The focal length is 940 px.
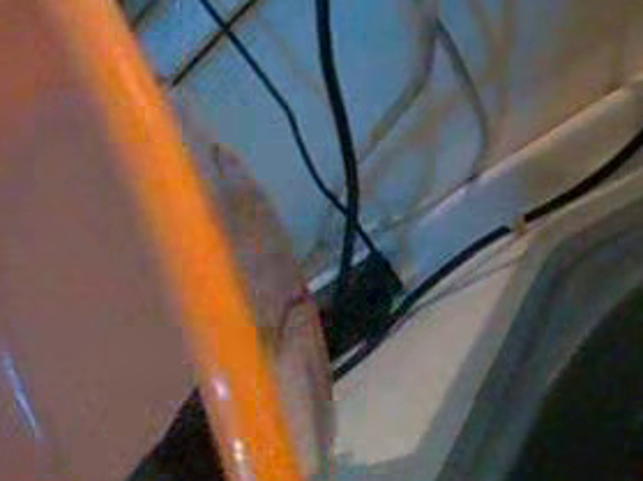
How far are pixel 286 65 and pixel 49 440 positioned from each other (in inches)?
15.68

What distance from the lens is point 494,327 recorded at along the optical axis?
454 millimetres

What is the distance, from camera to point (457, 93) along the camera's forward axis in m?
0.519

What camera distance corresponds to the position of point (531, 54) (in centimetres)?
48.8

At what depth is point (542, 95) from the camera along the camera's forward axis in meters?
0.501

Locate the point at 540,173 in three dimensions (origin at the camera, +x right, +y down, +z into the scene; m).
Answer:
(0.123, -0.037, 0.517)

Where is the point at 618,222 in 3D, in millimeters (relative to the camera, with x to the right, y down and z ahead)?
(143, -9, 436)

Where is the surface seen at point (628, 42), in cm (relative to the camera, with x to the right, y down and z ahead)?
(15.3, -9.9, 46.2)

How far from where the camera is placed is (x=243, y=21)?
1.759 feet

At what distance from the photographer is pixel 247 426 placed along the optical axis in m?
0.064

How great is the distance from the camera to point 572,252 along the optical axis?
0.450 metres

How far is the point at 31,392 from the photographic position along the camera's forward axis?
0.543 ft

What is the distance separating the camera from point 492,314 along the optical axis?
468 millimetres

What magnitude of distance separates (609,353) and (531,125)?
0.172 m
